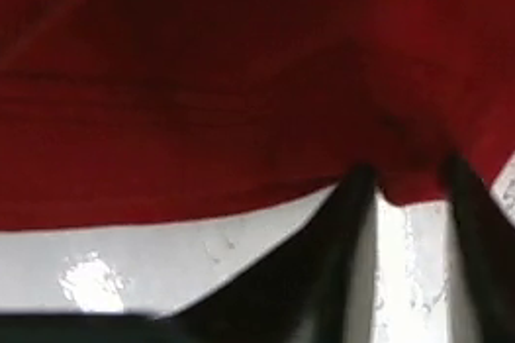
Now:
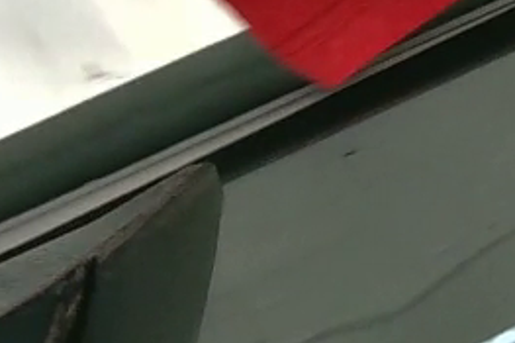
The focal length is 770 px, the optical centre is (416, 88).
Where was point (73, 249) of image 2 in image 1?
on the gripper
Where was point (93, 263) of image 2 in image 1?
on the gripper
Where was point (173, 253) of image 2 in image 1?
on the gripper
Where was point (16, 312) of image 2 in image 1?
on the gripper
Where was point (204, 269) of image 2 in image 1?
on the gripper
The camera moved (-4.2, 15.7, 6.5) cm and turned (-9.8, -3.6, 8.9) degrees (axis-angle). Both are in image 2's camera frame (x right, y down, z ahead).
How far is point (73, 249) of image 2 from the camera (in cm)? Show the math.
Same point in image 1: it moves with the camera, so can't triangulate
Depth by eye ≈ 10.1 cm
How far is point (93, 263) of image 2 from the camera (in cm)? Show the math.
Same point in image 1: it moves with the camera, so can't triangulate
Depth by eye ≈ 9.6 cm
